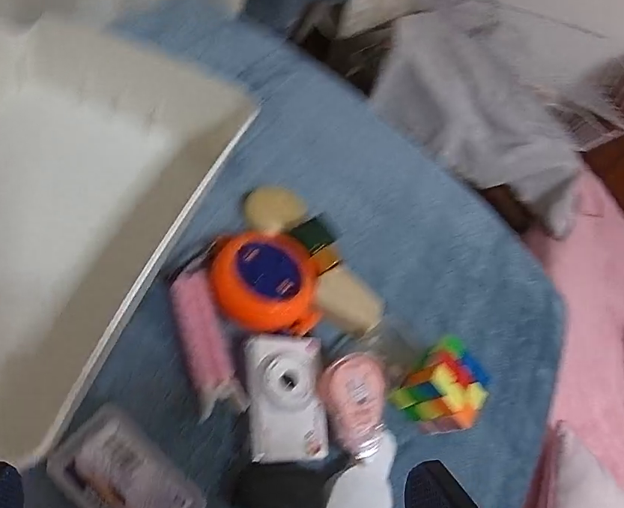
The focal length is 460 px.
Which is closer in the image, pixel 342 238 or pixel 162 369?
pixel 162 369

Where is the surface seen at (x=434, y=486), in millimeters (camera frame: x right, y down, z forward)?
(30, 50, 93)

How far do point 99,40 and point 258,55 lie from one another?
0.254 m

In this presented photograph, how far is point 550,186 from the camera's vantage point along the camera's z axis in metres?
0.890

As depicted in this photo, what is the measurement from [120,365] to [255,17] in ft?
2.057

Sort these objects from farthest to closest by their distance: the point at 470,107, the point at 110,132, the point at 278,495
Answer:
the point at 470,107
the point at 110,132
the point at 278,495

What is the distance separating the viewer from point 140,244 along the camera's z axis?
1.165ft

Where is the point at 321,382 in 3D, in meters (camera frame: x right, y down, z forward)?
(0.009, 0.094, 0.333)

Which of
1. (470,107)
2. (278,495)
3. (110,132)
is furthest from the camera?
(470,107)

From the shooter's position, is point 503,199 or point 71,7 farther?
point 503,199

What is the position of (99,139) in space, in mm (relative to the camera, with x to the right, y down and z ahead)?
(-191, -114, 389)

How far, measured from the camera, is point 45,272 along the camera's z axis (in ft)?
1.016

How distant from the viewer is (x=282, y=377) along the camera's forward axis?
33.0 cm

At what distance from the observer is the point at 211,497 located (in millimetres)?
282

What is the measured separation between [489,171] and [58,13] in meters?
0.808

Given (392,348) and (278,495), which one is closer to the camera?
(278,495)

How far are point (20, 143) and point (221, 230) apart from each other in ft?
0.674

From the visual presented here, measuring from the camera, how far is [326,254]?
38.6cm

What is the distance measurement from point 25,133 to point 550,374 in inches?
24.49

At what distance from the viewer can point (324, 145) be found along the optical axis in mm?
508

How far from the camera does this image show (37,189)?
34.0 cm

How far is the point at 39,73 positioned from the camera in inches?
14.08

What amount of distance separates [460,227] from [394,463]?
0.296m
